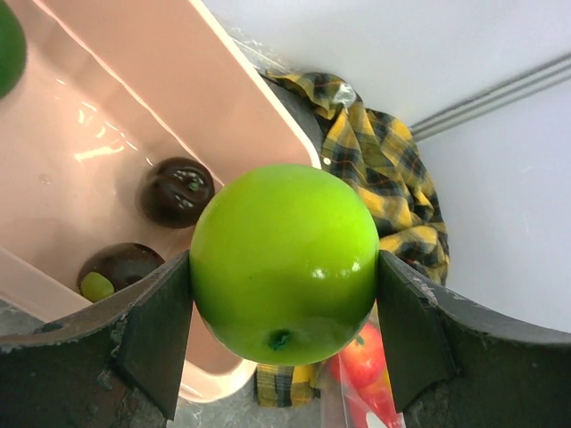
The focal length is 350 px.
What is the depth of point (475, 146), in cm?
77.6
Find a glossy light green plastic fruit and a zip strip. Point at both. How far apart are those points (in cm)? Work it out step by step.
Glossy light green plastic fruit: at (284, 247), depth ≈ 11.0 cm
Zip strip: at (551, 73), depth ≈ 68.1 cm
Gap in the image plane ≈ 59.2 cm
Depth gap = 68.1 - 11.0 = 57.1 cm
Straight-line distance = √(gap in the image plane² + depth gap²) = √(59.2² + 57.1²) = 82.2 cm
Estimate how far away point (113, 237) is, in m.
0.30
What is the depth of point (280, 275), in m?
0.11
